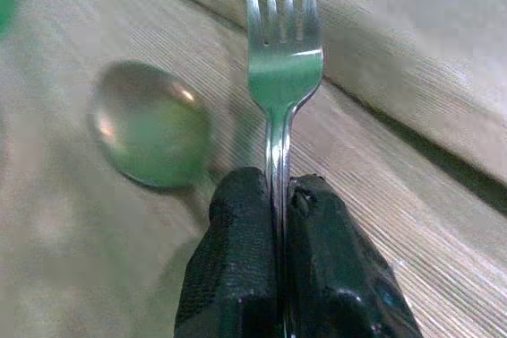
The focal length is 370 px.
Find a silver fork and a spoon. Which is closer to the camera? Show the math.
Silver fork: pixel (284, 57), depth: about 11.4 cm
Spoon: pixel (150, 125), depth: about 14.5 cm
Compare the depths: 11.4 < 14.5
Answer: silver fork
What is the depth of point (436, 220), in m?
0.119
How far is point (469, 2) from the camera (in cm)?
15.3
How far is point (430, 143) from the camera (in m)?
0.130
